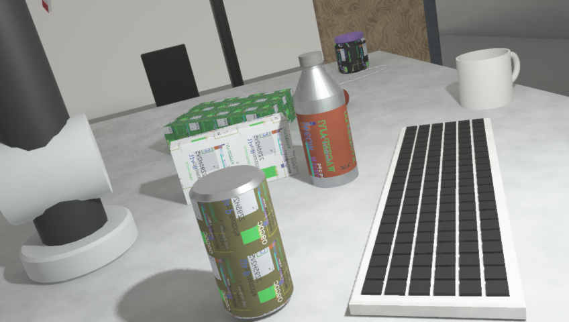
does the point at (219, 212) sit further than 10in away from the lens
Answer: yes
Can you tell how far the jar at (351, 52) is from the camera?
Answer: approx. 51.2in
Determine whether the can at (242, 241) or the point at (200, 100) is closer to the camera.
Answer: the can at (242, 241)
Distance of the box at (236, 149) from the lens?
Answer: approx. 27.4in
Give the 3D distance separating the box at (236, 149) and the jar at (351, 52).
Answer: approx. 27.8in
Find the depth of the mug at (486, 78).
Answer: approx. 31.1in
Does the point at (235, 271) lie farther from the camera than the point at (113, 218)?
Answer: no
